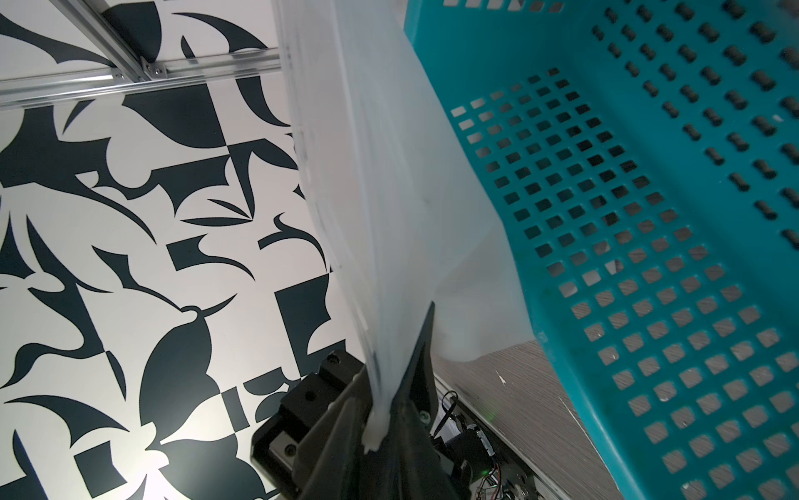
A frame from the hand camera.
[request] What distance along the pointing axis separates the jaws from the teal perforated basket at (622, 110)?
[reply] approximately 0.123 meters
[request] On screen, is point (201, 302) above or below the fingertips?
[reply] above
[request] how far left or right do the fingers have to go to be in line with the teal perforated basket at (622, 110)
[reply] right: 0.141 meters
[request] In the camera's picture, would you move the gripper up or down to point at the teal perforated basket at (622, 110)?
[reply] up
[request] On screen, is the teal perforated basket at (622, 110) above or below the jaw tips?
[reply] above
